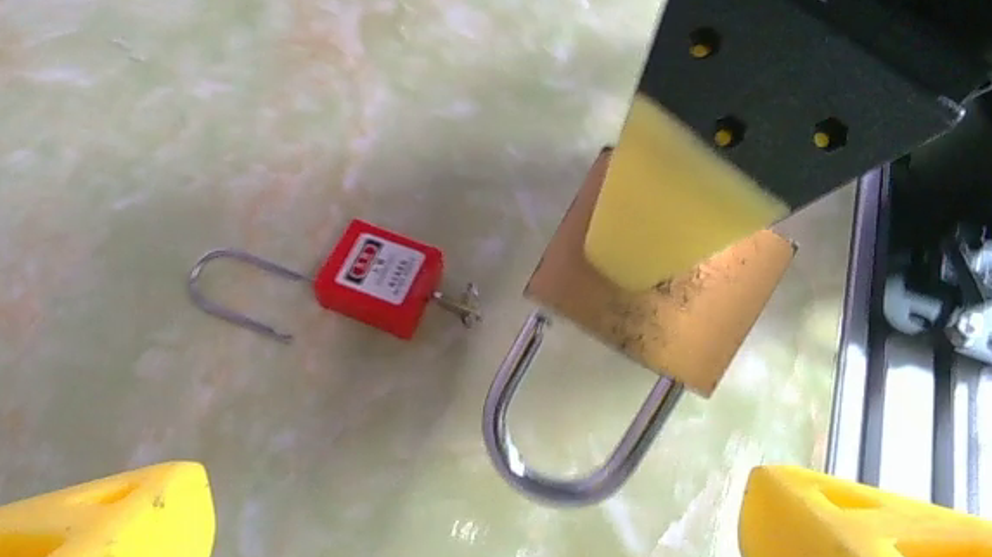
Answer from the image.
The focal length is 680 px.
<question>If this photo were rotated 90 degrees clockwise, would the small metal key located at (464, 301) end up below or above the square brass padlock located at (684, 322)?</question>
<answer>Above</answer>
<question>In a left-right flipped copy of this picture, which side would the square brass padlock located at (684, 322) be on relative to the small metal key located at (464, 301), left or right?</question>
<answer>Left</answer>
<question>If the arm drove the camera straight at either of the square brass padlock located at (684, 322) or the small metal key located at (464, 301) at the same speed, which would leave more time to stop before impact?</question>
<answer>The small metal key</answer>
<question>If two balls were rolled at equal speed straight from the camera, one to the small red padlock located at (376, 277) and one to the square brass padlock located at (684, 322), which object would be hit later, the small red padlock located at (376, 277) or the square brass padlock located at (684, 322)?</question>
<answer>The small red padlock</answer>
